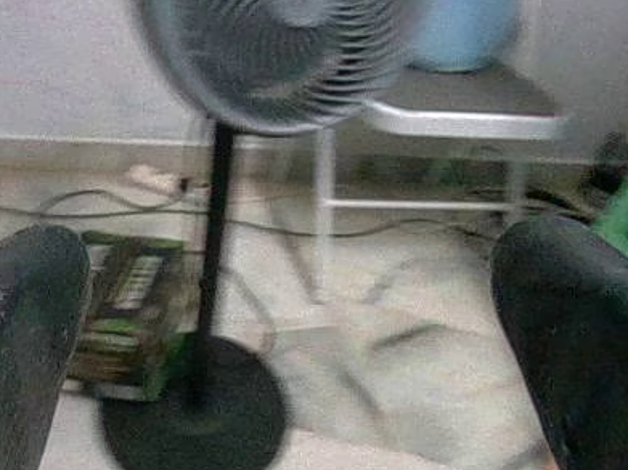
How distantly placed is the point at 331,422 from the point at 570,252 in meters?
0.955

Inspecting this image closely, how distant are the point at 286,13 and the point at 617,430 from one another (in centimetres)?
49.0

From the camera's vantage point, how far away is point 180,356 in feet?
3.265

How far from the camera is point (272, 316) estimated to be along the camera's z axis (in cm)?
114.8

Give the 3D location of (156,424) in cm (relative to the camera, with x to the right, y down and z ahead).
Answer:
(-22.6, 27.2, 92.0)

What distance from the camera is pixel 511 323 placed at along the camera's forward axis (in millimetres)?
99

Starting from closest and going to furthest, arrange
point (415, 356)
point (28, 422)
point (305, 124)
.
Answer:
point (28, 422), point (305, 124), point (415, 356)

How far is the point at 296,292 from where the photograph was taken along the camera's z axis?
120.4 centimetres

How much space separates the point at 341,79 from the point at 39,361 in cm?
53.4

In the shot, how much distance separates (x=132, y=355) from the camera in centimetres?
87.5

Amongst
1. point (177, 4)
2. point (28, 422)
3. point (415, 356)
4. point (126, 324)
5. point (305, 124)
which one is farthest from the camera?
point (415, 356)

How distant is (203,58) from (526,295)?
0.462m

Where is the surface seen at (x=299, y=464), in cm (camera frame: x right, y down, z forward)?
(-2.2, 32.8, 93.7)

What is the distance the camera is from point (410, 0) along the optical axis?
0.581 meters

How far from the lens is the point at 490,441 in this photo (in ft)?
3.421

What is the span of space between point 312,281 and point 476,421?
1.225ft

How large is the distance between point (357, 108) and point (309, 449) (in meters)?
0.565

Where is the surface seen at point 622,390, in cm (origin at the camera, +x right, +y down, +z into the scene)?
(3.3, 1.7, 7.3)

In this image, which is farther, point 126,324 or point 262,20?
point 126,324

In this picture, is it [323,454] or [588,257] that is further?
[323,454]

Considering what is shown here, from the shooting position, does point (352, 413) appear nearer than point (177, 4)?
No

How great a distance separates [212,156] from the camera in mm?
726

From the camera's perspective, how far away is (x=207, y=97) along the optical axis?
0.522m
